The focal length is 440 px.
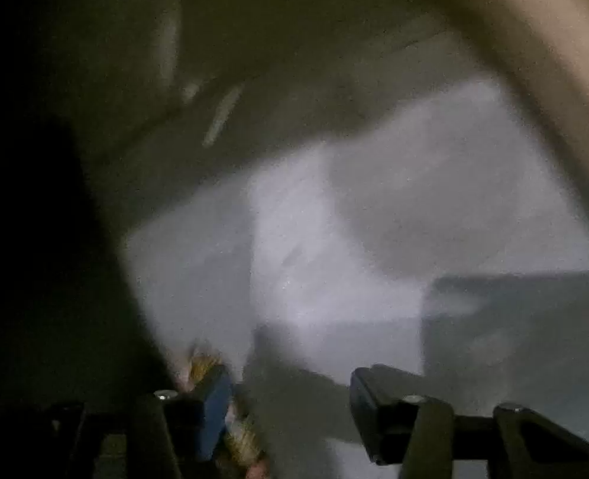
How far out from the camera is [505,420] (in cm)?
7.7

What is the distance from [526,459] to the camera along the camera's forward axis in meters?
0.061

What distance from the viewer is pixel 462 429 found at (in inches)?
3.07

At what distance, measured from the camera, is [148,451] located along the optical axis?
0.069 metres

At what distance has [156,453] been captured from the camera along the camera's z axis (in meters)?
0.068
